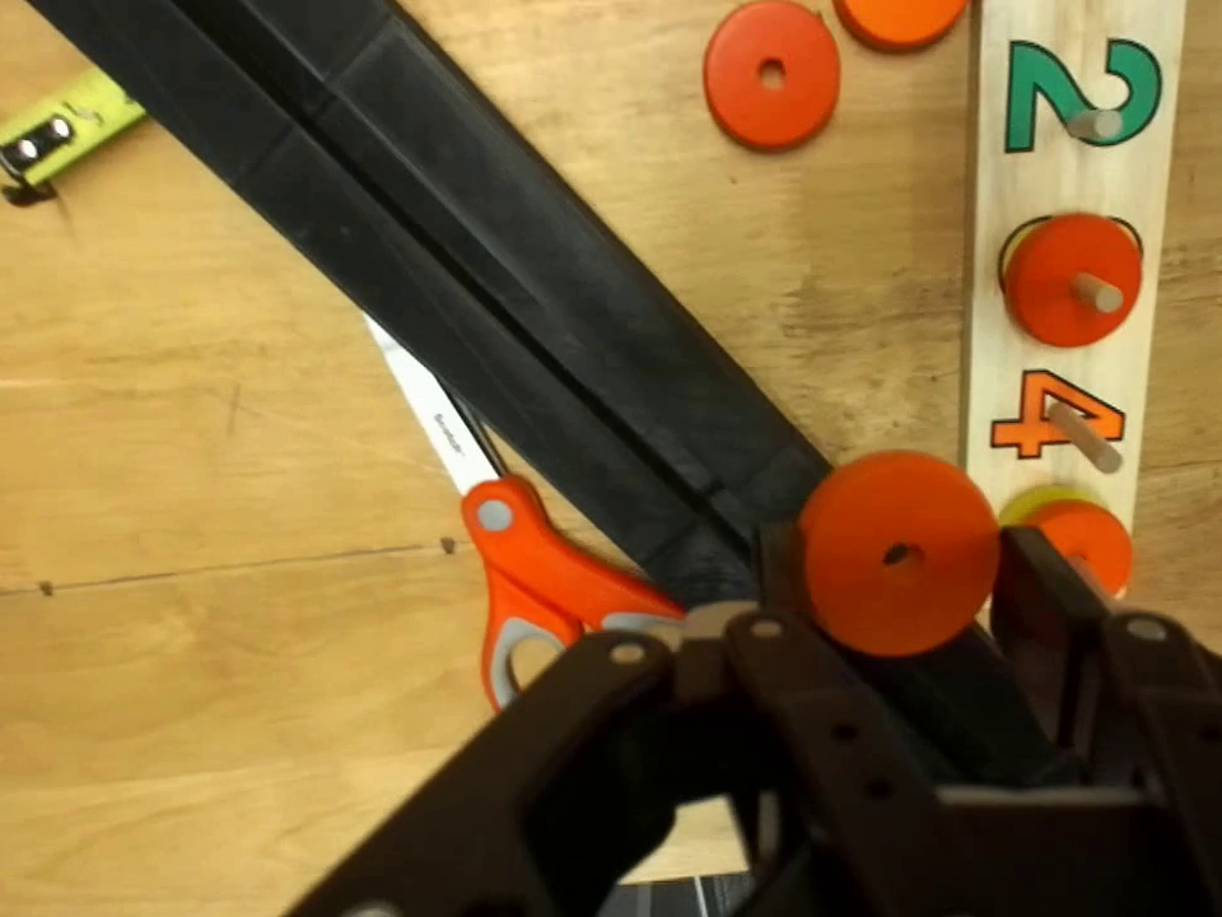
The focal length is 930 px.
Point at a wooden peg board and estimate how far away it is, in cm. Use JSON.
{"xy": [1053, 172], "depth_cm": 25.7}
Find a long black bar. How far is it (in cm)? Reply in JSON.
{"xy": [526, 255], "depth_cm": 25.4}
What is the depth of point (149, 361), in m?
0.28
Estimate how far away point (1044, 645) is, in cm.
14.3
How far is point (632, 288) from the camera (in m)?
0.26
